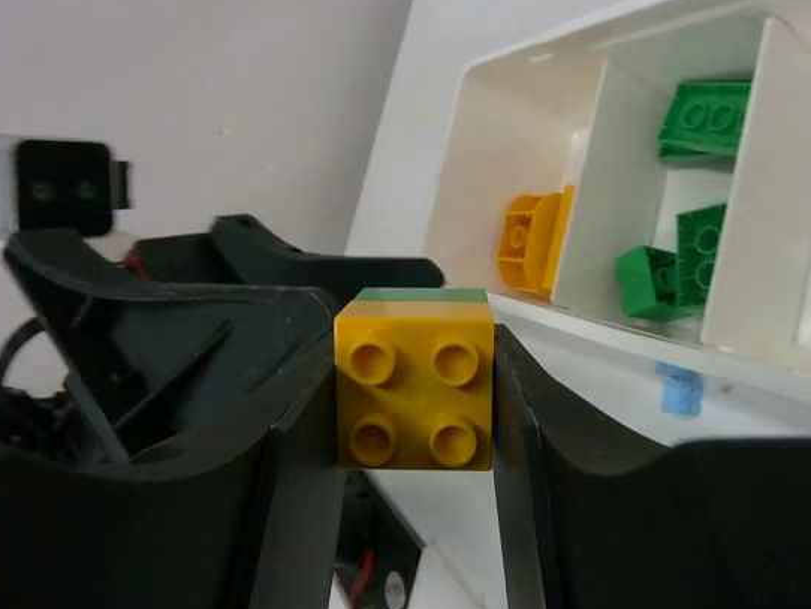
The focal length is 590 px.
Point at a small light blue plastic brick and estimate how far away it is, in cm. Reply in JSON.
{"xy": [681, 383], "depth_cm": 28.2}
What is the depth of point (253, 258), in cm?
25.5
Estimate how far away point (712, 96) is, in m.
0.28
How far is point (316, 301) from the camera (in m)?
0.16
